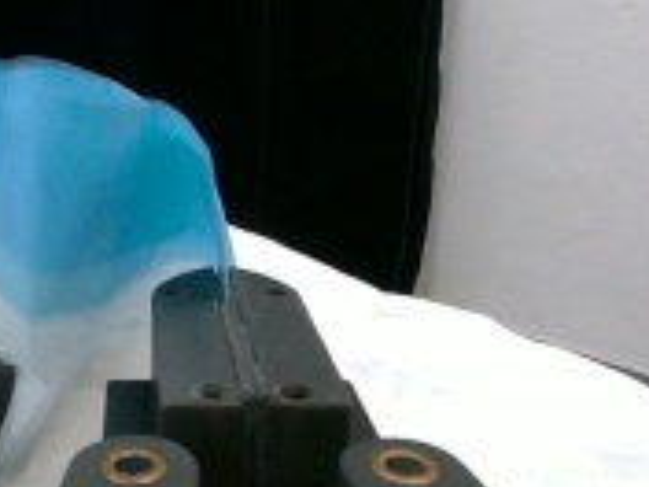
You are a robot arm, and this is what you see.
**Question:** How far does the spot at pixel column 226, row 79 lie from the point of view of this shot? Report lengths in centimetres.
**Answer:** 157.3 centimetres

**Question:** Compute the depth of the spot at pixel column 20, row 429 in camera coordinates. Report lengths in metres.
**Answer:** 0.110 metres

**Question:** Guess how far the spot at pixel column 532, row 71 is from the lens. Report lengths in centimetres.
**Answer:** 183.2 centimetres

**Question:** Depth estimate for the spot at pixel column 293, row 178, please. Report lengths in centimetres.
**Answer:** 169.4 centimetres

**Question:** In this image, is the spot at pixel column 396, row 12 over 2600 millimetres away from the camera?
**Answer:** no

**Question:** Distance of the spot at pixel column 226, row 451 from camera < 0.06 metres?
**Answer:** no

